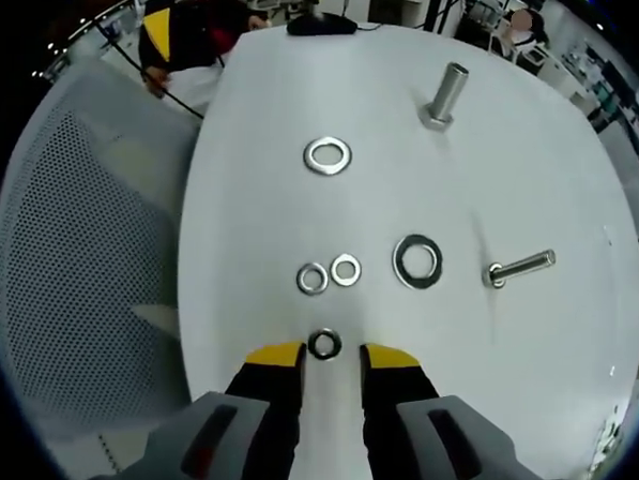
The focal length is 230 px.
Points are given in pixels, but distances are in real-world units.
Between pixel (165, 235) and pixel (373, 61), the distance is 0.30 metres.
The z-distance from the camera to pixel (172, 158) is 0.16 metres.
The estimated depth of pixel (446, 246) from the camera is 0.14 metres.
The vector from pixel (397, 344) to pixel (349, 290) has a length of 0.04 metres.
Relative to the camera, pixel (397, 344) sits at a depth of 0.12 metres.
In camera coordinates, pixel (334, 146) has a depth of 0.17 metres.
